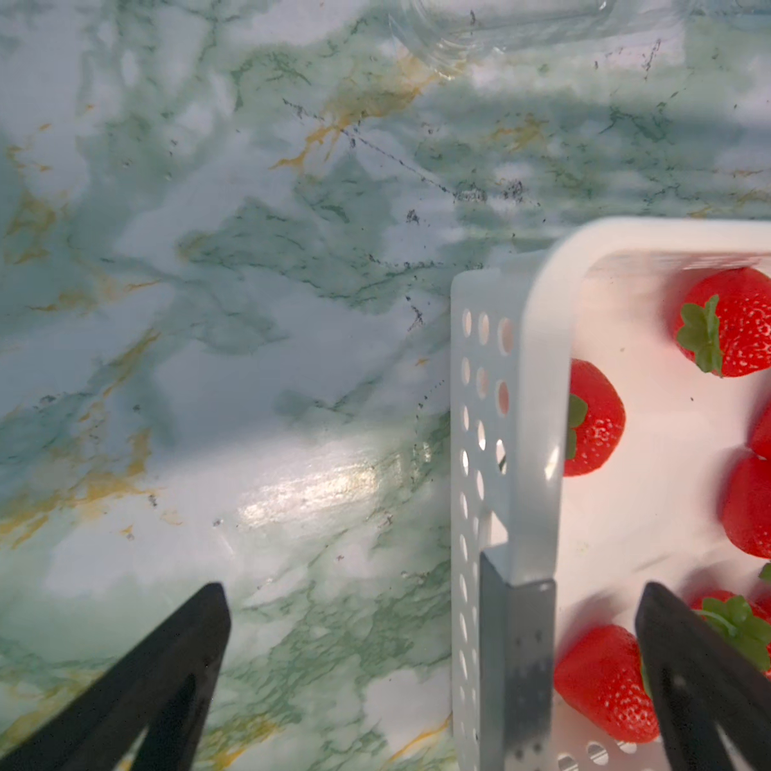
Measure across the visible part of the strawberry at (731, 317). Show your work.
Real span: about 3.9 cm
Endpoints: (718, 273), (749, 373)
Span in the image = sqrt((749 - 718)^2 + (373 - 273)^2) = 105 px
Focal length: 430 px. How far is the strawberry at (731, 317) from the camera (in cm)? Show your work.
Depth = focal length * real span / span in the image = 430 * 3.9 / 105 = 16.0 cm
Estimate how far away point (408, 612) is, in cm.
17.8
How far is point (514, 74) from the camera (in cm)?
15.2
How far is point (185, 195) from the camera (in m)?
0.129
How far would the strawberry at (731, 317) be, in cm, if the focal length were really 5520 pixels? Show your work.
Depth = focal length * real span / span in the image = 5520 * 3.9 / 105 = 205.0 cm
